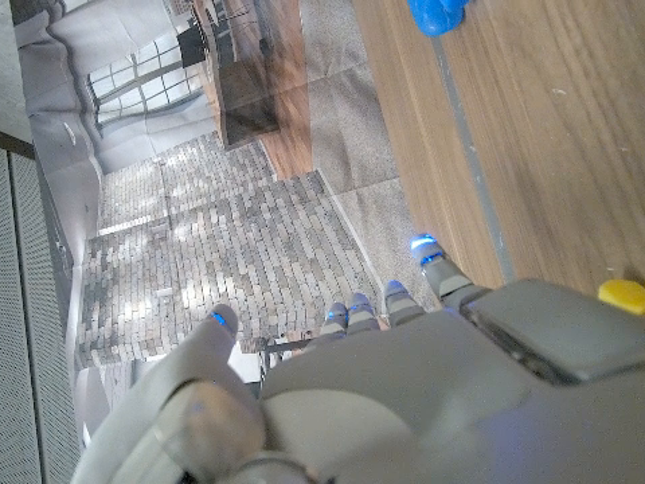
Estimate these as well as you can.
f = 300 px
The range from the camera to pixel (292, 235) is 59.1 centimetres.
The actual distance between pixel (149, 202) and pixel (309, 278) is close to 39.9 centimetres.
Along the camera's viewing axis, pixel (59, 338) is 124.8 centimetres out.
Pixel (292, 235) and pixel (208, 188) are 20.7 centimetres apart.
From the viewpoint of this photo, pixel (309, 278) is 58.5 centimetres away.
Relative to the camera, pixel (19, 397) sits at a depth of 103.0 centimetres.
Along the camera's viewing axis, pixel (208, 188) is 61.7 centimetres out.
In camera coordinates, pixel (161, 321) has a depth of 61.0 centimetres.
